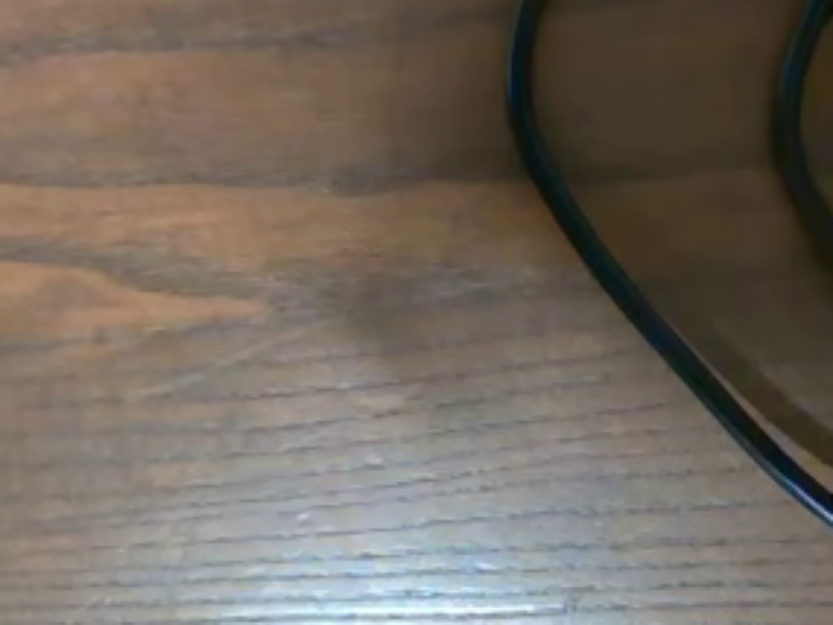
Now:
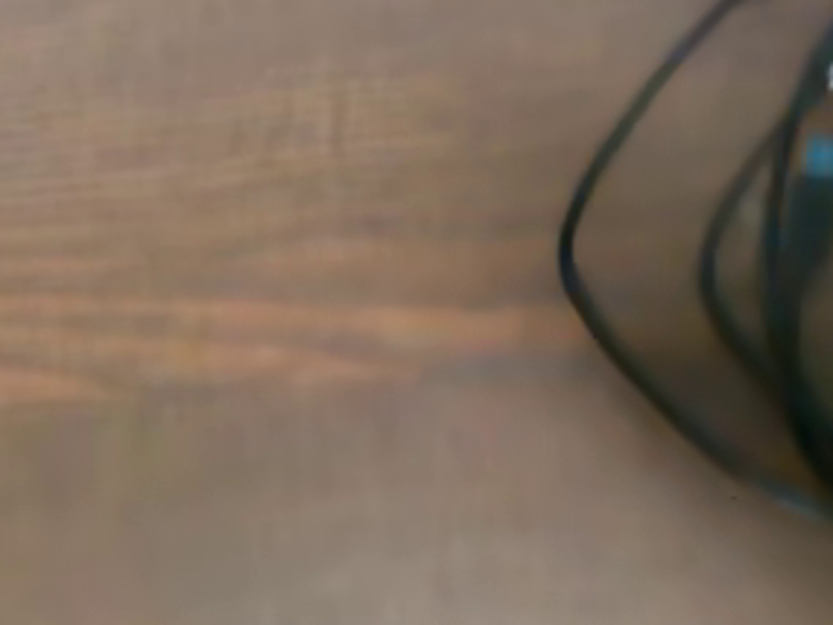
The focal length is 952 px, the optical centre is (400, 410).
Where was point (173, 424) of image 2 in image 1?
out of view
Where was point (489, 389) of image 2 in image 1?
[393, 343]
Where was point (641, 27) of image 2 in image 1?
out of view
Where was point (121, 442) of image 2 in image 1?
out of view
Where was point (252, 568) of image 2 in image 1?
out of view
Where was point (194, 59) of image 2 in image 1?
out of view
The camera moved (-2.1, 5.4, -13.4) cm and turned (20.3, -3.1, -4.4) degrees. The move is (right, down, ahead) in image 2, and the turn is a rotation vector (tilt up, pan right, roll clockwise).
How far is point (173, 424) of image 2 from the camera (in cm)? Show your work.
Same point in image 1: out of view, so can't triangulate
Estimated depth ≈ 32.1 cm
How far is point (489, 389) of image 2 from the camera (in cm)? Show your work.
Same point in image 1: (393, 343)
Lens distortion: small
Corrected for the turn = (393, 343) rotated by (-20.3, 3.1, 4.4) degrees = (438, 689)
Parallax in y = 689 - 389 = 300 px
Pixels from centre = 689 - 410 = 279 px
Depth = (focal length × move down - pixels from centre × move ahead) / parallax = (952 × 5.4 - 279 × (-13.4)) / 300 = (5140.8 - (-3738.6)) / 300 = 8879.4 / 300 = 29.6 cm
